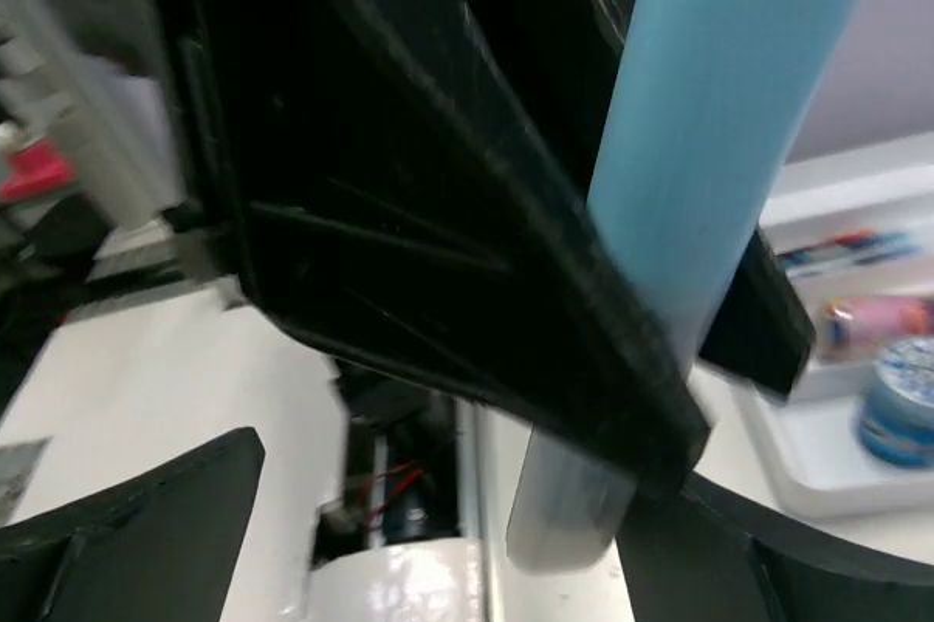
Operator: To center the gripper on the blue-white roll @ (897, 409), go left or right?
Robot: right
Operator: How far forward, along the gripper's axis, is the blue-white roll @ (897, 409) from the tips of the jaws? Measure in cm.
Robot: 15.1 cm
